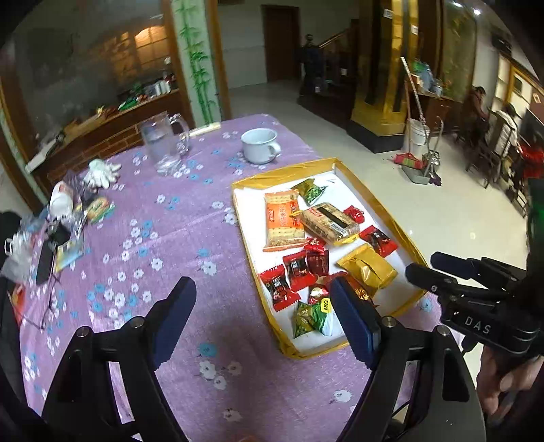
Q: Is it more than 400 centimeters from the camera to the surface at 323,73? (yes/no)
A: no
Q: camera to the surface at 142,325 distance pls
Measure in centimeters.
A: 6.8
Q: How far back from the lens is the surface at 264,89 (centimeters)?
A: 374.8
Q: Quick check: how far is the surface at 376,275 from the surface at 233,179 (centimeters)?
A: 35.5
Q: Let me check the distance from the surface at 323,73 to the surface at 102,169. Measure in centimeters.
A: 324.9
Q: Along the viewing direction, how far away is the surface at 233,179 (centimeters)?
A: 46.7
Q: Which one's further back, the surface at 102,169 or the surface at 376,275?
A: surface at 102,169
Q: How far is the surface at 270,198 from me, looking through this camera (centimeters)?
A: 38.4
